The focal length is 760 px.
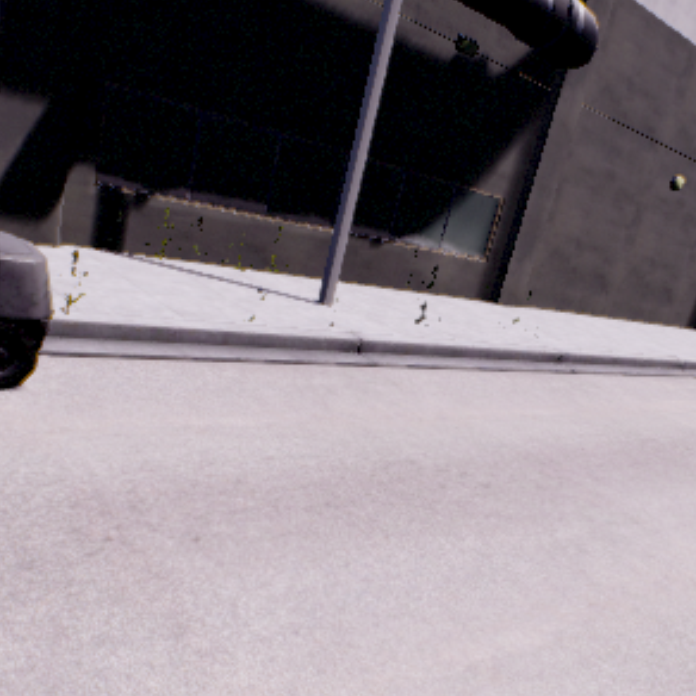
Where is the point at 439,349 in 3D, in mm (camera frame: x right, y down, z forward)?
(1524, 66, 12241)

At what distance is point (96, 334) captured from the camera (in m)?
8.88

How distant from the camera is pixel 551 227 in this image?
753 inches

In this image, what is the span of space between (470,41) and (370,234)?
417 cm

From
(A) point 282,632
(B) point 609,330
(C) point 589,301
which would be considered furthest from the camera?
(C) point 589,301

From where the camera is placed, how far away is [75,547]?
4.90m

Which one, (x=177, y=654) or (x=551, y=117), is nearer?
(x=177, y=654)

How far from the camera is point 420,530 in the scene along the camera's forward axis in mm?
6144

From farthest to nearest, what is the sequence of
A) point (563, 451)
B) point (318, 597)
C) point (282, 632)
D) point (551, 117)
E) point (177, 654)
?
1. point (551, 117)
2. point (563, 451)
3. point (318, 597)
4. point (282, 632)
5. point (177, 654)

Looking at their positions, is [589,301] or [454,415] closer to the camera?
[454,415]

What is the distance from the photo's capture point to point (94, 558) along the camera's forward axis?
15.8 ft

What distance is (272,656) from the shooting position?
4192 mm

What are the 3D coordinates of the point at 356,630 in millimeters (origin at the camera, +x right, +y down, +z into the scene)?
(61, 1761, 4588)

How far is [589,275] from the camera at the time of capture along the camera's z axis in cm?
2077

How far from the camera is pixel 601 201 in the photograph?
1998 centimetres

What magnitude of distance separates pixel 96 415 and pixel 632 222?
18.0 meters

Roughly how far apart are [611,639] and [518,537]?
1471 millimetres

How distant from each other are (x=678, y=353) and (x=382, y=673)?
654 inches

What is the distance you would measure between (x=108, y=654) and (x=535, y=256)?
16321mm

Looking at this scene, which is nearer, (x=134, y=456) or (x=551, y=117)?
(x=134, y=456)

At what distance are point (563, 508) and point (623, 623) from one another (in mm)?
2035

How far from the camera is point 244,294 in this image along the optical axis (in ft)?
40.2

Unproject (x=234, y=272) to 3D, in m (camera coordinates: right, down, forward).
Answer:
(-1.85, -1.21, 13.81)
